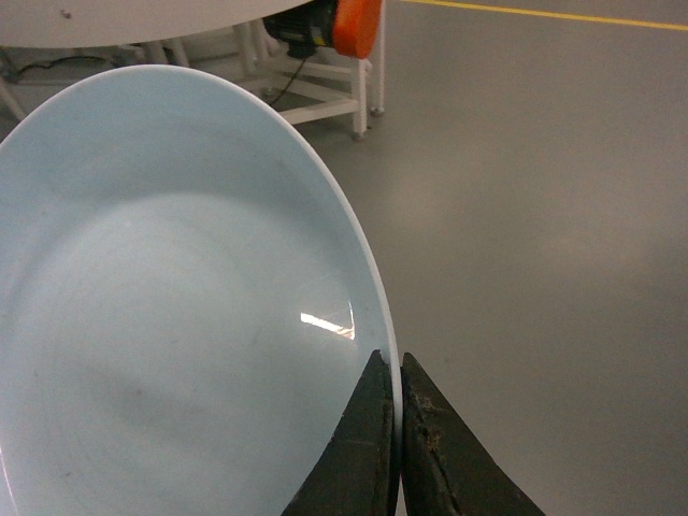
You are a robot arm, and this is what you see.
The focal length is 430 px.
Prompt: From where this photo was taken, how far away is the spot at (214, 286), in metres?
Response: 0.131

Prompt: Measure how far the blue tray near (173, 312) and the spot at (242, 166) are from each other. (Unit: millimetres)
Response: 50

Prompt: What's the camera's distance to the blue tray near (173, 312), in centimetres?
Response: 13.4

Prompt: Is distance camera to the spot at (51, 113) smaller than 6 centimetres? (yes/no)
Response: no

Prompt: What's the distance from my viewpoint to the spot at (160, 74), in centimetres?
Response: 11.9

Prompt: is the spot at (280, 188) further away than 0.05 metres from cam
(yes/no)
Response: yes

